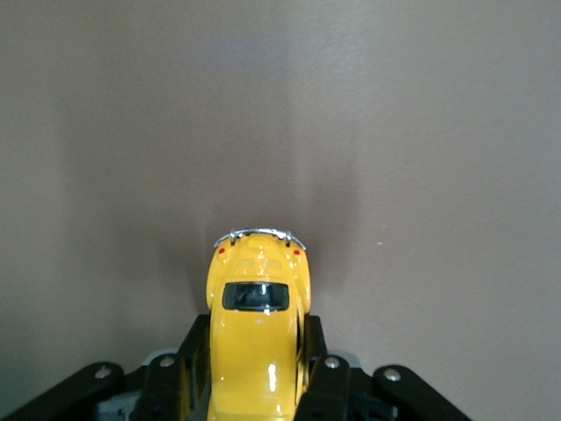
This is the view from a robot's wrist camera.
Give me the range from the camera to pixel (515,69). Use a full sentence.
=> As far as I can tell, pixel (515,69) is 15.9 cm from the camera.
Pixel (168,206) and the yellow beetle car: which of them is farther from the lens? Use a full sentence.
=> From the camera's viewpoint, the farther of pixel (168,206) and the yellow beetle car is pixel (168,206).
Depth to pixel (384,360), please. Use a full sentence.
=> Pixel (384,360) appears at a camera distance of 17.4 cm.
